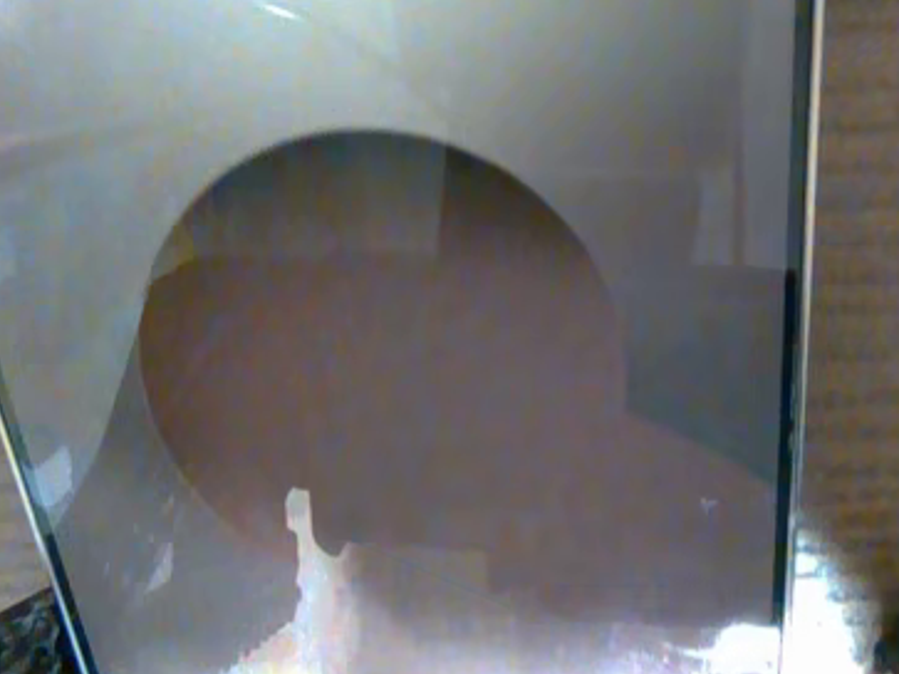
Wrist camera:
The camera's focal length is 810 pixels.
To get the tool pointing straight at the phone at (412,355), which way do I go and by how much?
Left: 1.0 centimeters, then up: 3.6 centimeters.

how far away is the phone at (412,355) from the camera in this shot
8.2 centimeters.

